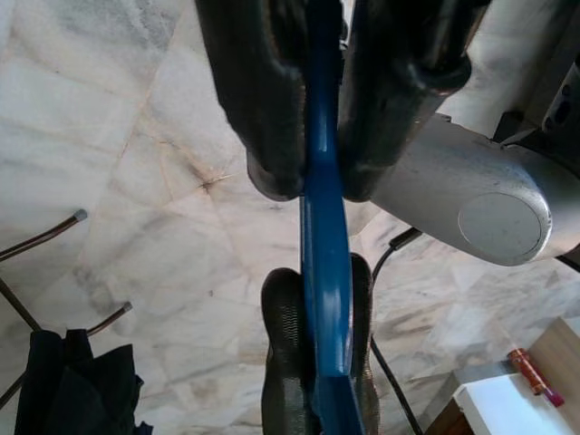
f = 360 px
front-most of pixel (333, 115), pixel (147, 31) - Pixel (333, 115).
pixel (444, 136) camera depth - 29 cm.
nearer the camera, pixel (269, 320) or pixel (546, 57) - Pixel (269, 320).
